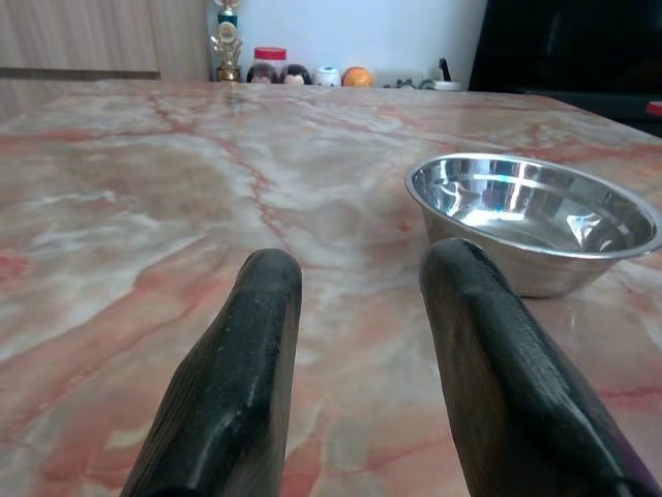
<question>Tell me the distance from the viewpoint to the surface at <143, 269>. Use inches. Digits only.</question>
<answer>10.0</answer>
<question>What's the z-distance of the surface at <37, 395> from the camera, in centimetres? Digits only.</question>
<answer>17.5</answer>
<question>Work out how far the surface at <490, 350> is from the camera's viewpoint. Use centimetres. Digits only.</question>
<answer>6.4</answer>
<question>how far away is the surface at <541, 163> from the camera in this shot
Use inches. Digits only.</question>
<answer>11.9</answer>
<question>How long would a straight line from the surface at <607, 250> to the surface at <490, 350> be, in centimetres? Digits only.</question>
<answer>23.6</answer>
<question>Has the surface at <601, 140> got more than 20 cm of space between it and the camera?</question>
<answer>yes</answer>
